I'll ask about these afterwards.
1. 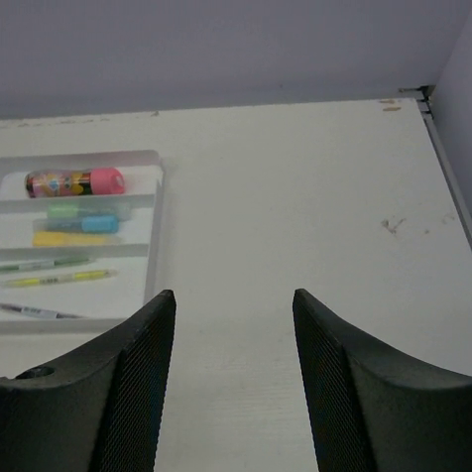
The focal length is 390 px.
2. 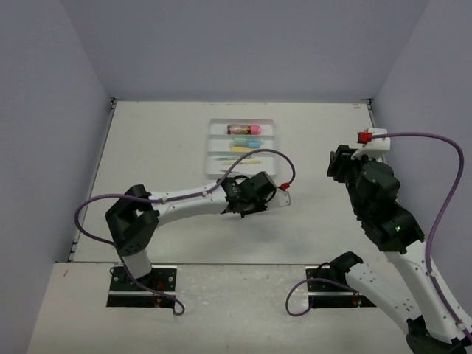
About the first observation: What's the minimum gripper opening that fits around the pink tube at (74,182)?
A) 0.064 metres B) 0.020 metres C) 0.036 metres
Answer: C)
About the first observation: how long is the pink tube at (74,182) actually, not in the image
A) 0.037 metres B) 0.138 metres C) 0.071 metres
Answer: B)
